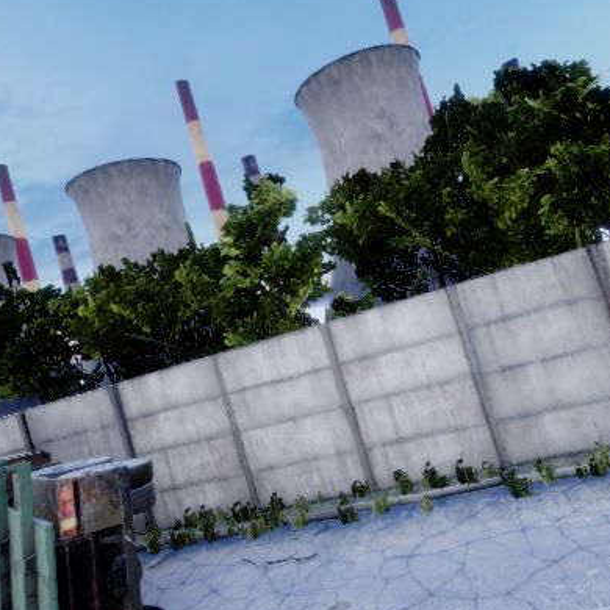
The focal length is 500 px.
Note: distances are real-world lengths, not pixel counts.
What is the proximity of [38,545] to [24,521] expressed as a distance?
327 mm

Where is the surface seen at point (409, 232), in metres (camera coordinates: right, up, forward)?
(2.94, 2.08, 14.01)

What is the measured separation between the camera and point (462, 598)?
21.8ft

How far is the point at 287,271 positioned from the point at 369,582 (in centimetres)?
729

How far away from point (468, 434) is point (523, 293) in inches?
120

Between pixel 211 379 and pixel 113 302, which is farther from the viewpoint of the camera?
pixel 113 302

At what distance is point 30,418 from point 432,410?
10.2 meters

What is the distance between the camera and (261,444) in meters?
11.6

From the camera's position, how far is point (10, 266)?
1974 cm

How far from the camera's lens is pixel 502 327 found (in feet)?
33.1

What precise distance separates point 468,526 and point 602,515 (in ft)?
6.49

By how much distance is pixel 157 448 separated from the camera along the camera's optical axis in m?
12.4

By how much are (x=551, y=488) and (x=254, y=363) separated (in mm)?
6286

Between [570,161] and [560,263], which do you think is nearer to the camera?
[560,263]

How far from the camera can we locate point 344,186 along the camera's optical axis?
595 inches

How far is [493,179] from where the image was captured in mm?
12946

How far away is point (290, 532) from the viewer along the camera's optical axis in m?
10.1

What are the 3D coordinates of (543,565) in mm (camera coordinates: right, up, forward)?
(3149, -3419, 6784)

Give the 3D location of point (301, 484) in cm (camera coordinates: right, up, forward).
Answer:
(-9, -396, 1138)

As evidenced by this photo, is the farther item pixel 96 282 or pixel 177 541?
pixel 96 282

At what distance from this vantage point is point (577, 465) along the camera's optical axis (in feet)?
28.7

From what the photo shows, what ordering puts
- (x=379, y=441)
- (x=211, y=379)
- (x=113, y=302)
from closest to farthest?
(x=379, y=441) < (x=211, y=379) < (x=113, y=302)

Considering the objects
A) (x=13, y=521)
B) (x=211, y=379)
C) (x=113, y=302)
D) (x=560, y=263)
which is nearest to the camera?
(x=13, y=521)
